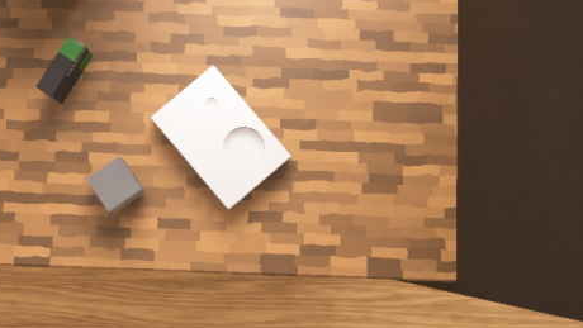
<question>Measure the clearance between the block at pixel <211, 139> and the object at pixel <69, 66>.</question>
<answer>Approx. 7.6 centimeters</answer>
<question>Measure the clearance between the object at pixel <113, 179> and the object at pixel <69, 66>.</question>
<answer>Approx. 7.3 centimeters</answer>
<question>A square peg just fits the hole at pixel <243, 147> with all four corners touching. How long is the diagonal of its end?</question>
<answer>Approx. 3.6 centimeters</answer>
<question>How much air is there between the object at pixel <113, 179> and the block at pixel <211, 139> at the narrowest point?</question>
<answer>Approx. 4.1 centimeters</answer>
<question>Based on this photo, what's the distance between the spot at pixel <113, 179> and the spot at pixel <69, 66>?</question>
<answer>Approx. 10.2 centimeters</answer>
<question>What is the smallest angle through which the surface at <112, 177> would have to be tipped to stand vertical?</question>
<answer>Approx. 90 degrees</answer>
